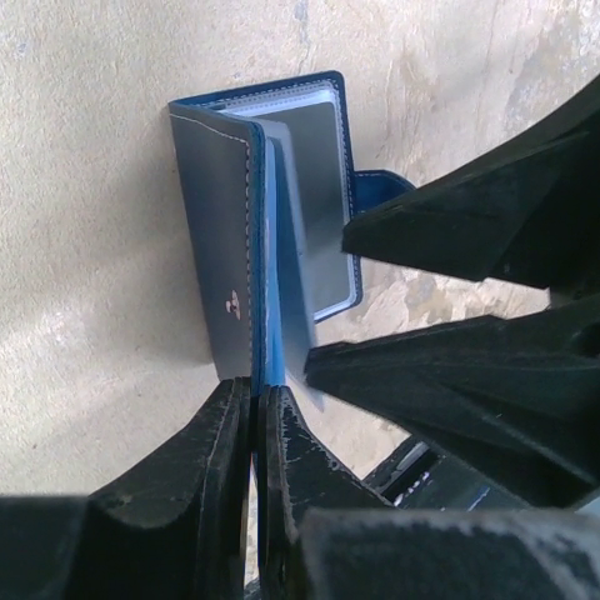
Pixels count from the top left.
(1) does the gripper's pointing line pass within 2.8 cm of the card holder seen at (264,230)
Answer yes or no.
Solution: no
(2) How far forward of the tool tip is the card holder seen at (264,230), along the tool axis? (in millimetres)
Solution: approximately 15 mm
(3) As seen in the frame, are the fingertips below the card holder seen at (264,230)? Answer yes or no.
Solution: yes
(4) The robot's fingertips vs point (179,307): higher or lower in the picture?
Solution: lower
